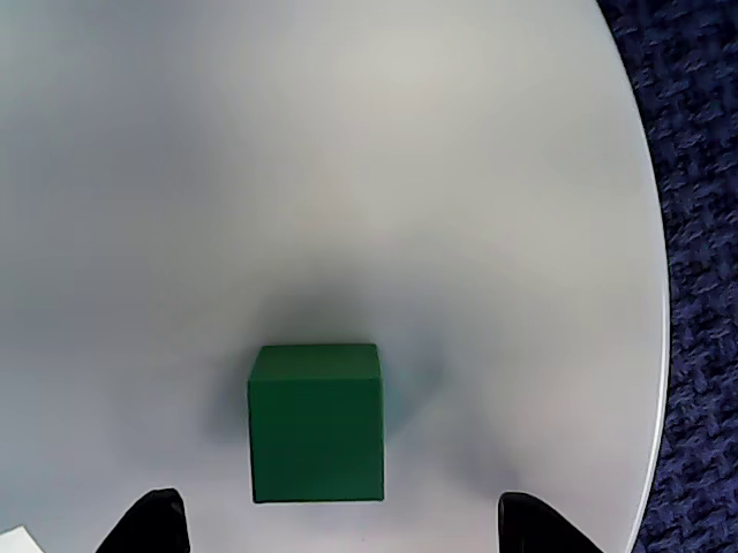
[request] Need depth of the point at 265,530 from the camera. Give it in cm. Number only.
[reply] 13.0
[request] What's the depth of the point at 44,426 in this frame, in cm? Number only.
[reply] 11.6
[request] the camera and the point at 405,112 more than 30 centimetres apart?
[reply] No
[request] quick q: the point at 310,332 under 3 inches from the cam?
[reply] No
